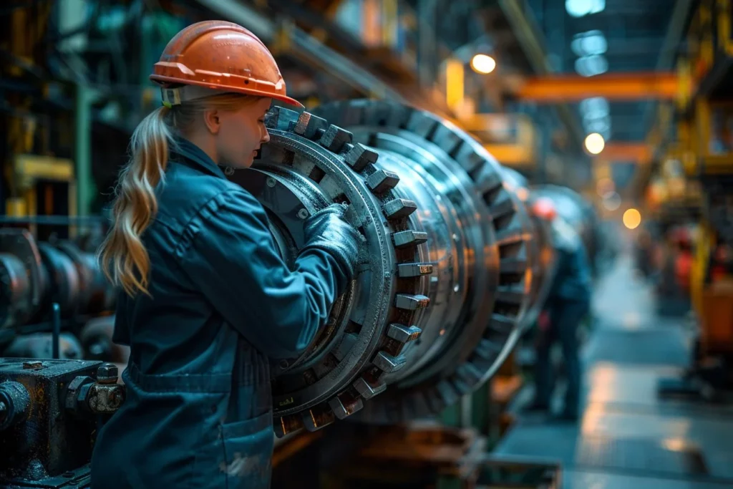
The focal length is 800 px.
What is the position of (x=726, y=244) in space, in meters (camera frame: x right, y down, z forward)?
(3.03, 0.00, 6.75)

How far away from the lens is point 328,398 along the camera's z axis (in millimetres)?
1970

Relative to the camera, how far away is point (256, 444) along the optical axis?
1.60m

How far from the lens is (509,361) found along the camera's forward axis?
256 inches

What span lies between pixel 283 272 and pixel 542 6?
13110mm

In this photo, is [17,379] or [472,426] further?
[472,426]

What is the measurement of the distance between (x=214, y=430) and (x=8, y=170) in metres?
3.66

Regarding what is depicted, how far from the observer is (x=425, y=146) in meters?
2.84

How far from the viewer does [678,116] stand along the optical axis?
9688 mm

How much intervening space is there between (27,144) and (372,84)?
2491mm

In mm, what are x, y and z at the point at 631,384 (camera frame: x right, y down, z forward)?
(2304, 1219, 6957)

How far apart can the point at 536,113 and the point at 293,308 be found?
1342 centimetres

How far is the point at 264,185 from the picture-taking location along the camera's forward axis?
6.37 feet

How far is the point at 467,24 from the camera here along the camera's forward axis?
37.0ft

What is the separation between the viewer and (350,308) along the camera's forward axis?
1903mm

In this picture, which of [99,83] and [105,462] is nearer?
[105,462]

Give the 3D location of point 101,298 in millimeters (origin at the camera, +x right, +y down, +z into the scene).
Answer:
(-1409, 285, 4254)

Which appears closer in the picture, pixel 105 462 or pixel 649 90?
pixel 105 462

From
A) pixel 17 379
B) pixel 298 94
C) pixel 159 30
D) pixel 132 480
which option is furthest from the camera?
pixel 159 30

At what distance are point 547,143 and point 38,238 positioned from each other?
11.5m

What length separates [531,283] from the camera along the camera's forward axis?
129 inches

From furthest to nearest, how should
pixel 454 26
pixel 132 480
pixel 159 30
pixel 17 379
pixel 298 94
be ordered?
pixel 454 26 > pixel 159 30 > pixel 298 94 > pixel 17 379 > pixel 132 480

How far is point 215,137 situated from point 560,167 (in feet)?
60.7
